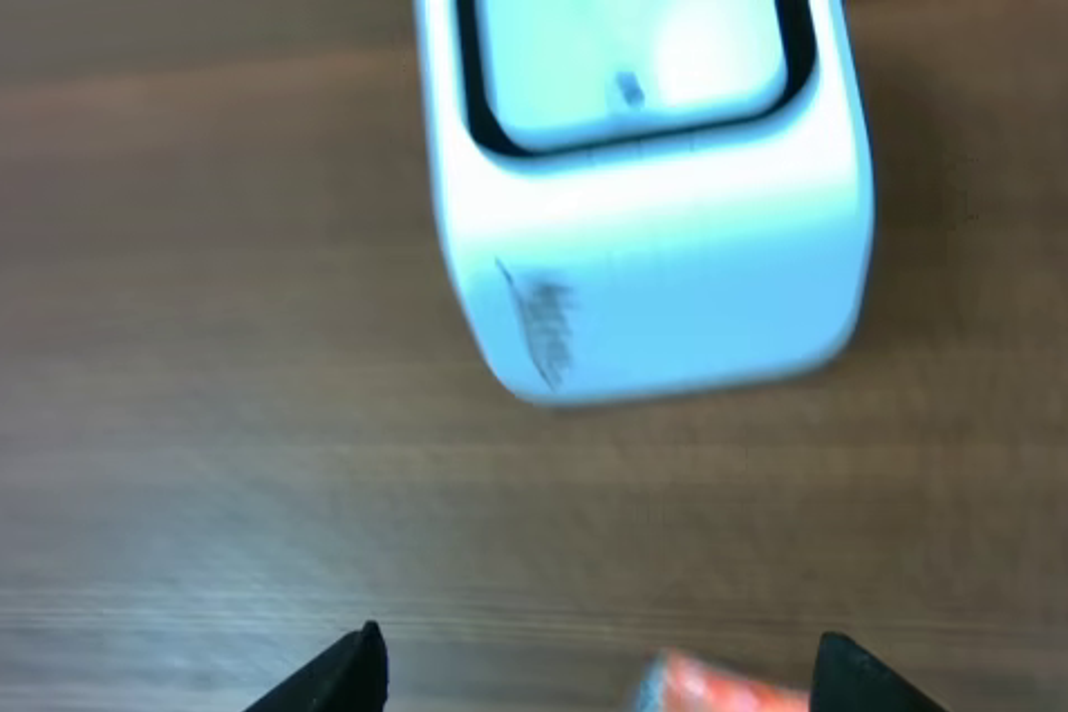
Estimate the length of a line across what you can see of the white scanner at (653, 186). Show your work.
Actual span ≈ 9.2 cm
Edge pixels: (437, 208), (870, 165)
Span in pixels = √((870 − 437)² + (208 − 165)²) = 435 px
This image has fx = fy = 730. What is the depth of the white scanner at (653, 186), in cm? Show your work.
Distance from the camera = focal length × actual span ÷ span in pixels = 730 × 9.2 ÷ 435 = 15.4 cm
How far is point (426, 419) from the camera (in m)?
0.203
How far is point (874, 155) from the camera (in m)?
0.225
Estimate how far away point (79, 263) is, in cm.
25.1
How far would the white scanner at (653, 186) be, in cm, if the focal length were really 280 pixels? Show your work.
Distance from the camera = focal length × actual span ÷ span in pixels = 280 × 9.2 ÷ 435 = 5.9 cm
